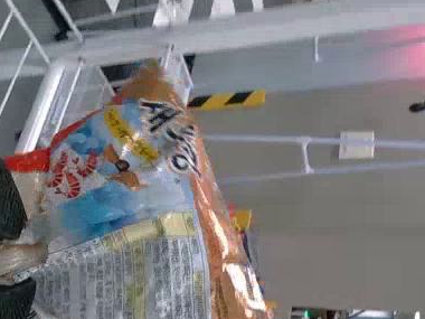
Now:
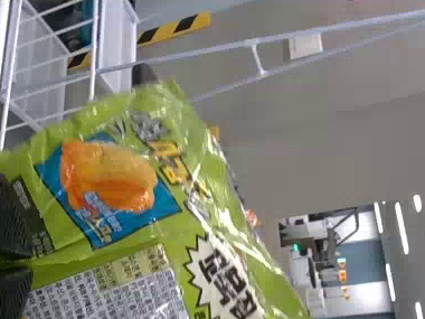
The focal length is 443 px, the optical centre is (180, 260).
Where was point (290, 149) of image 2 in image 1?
[321, 248]
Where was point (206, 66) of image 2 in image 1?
[251, 146]
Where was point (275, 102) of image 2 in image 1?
[315, 199]
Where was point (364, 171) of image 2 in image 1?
[393, 282]
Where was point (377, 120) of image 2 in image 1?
[418, 240]
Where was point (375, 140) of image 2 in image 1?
[411, 257]
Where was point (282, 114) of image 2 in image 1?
[320, 214]
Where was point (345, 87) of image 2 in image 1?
[390, 201]
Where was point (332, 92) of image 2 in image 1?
[376, 202]
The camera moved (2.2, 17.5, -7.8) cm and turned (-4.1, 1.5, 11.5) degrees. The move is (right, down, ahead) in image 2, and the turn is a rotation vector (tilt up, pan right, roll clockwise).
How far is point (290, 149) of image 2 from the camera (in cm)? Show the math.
Match in image 1: (321, 248)
Lens distortion: small
Corrected for the turn = (321, 248) rotated by (4.1, -1.5, -11.5) degrees = (301, 190)
Parallax in y = 190 − 149 = 41 px
Pixels from centre = 190 − 260 = -70 px
Depth = (focal length × move down − pixels from centre × move ahead) ÷ parallax = (443 × 17.5 − (-70) × (-7.8)) ÷ 41 = (7752.5 − 546) ÷ 41 = 7206.5 ÷ 41 = 175.8 cm
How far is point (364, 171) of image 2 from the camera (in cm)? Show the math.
Match in image 1: (393, 282)
Lens distortion: small
Corrected for the turn = (393, 282) rotated by (4.1, -1.5, -11.5) degrees = (376, 209)
Parallax in y = 209 − 171 = 38 px
Pixels from centre = 209 − 260 = -51 px
Depth = (focal length × move down − pixels from centre × move ahead) ÷ parallax = (443 × 17.5 − (-51) × (-7.8)) ÷ 38 = (7752.5 − 397.8) ÷ 38 = 7354.7 ÷ 38 = 193.5 cm
